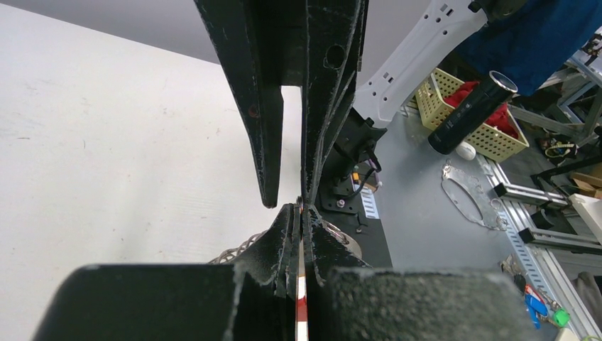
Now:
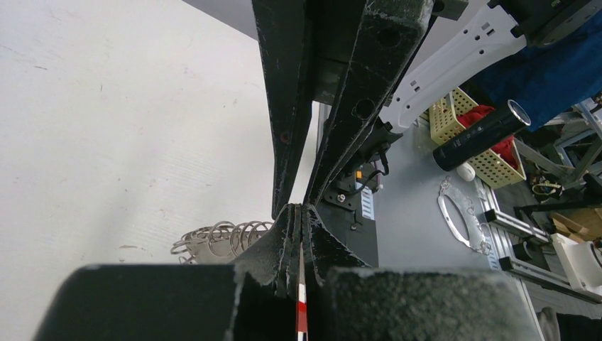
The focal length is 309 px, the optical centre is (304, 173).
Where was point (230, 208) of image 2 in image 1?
[230, 236]
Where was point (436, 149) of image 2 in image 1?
[431, 135]
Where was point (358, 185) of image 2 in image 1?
[356, 187]
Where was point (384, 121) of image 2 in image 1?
[364, 117]
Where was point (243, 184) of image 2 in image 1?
[238, 209]
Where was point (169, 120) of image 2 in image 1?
[155, 162]
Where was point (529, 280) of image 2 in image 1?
[556, 247]
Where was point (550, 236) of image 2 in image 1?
[568, 198]
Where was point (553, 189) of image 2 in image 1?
[567, 149]
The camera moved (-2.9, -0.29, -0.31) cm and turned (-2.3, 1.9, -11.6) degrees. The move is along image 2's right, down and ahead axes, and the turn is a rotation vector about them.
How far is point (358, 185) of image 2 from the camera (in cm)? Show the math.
In image 1: (356, 187)
Lens distortion: small
With the camera's turn undone = (356, 187) rotated by (2.3, -1.9, 11.6) degrees = (343, 184)
Parallax in x = 343 − 358 = -15 px
Pixels from centre = 343 − 304 = 39 px
Depth = (focal length × move right − pixels from centre × move ahead) ÷ parallax = (309 × (-2.9) − 39 × (-0.31)) ÷ (-15) = (-896.1 − (-12.09)) ÷ (-15) = -884.01 ÷ (-15) = 58.9 cm
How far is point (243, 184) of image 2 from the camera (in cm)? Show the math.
In image 1: (238, 209)
Lens distortion: small
With the camera's turn undone = (238, 209) rotated by (2.3, -1.9, 11.6) degrees = (223, 182)
Parallax in x = 223 − 243 = -20 px
Pixels from centre = 223 − 304 = -81 px
Depth = (focal length × move right − pixels from centre × move ahead) ÷ parallax = (309 × (-2.9) − (-81) × (-0.31)) ÷ (-20) = (-896.1 − 25.11) ÷ (-20) = -921.21 ÷ (-20) = 46.1 cm
